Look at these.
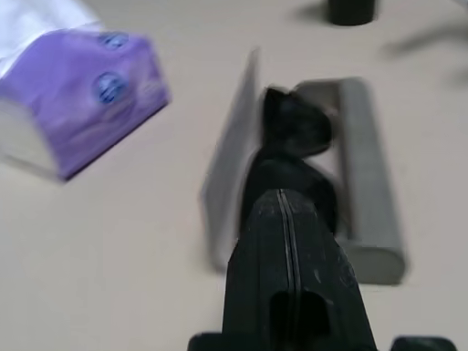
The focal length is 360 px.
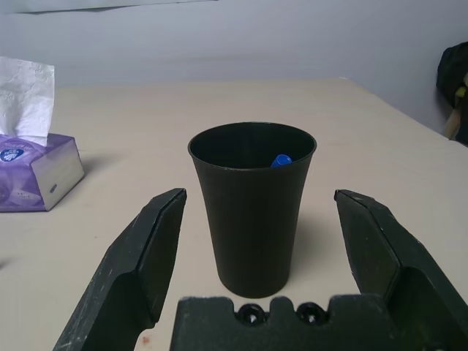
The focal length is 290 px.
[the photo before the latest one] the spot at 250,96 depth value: 23.1 centimetres.
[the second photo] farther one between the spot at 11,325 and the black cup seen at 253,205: The spot at 11,325.
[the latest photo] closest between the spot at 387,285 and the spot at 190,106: The spot at 387,285.
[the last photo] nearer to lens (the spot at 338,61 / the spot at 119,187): The spot at 119,187.
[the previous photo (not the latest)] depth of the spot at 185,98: 32.5 centimetres.
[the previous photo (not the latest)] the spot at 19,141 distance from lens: 25.7 centimetres.
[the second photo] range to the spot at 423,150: 44.3 centimetres.
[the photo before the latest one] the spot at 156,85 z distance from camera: 30.1 centimetres.
